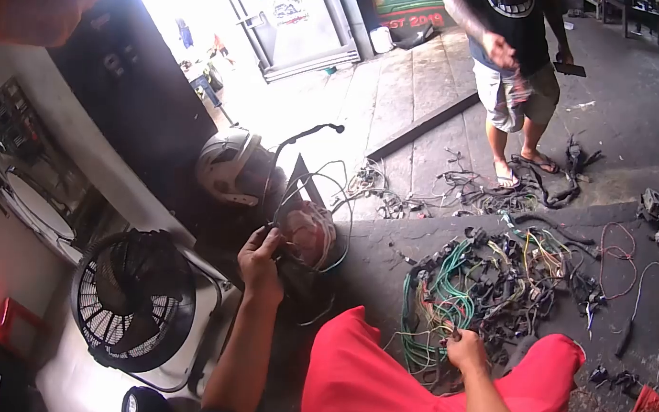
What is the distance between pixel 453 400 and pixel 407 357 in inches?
19.95

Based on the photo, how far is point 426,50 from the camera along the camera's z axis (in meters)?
3.154

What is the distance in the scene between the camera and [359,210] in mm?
2012

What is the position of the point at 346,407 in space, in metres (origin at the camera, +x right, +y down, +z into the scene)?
(0.030, 0.344, 0.421)

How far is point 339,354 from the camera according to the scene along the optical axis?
0.509m

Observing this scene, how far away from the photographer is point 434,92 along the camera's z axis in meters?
2.527

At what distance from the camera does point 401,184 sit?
1.942 meters

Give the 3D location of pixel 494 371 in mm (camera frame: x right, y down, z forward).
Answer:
(547, 555, 758)

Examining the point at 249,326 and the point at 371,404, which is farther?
the point at 371,404

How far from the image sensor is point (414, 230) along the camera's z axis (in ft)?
4.096

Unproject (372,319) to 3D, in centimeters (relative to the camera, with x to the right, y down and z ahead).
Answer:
(16.0, 41.6, 102.6)

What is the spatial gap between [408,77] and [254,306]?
3.060 meters

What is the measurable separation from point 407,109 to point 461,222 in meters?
1.609

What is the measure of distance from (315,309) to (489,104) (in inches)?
48.57

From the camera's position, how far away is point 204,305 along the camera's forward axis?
1156 millimetres

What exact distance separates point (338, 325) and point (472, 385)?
29.4cm

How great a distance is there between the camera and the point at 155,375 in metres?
0.977

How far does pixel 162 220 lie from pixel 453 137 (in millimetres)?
1934

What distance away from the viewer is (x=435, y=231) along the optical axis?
121.9cm
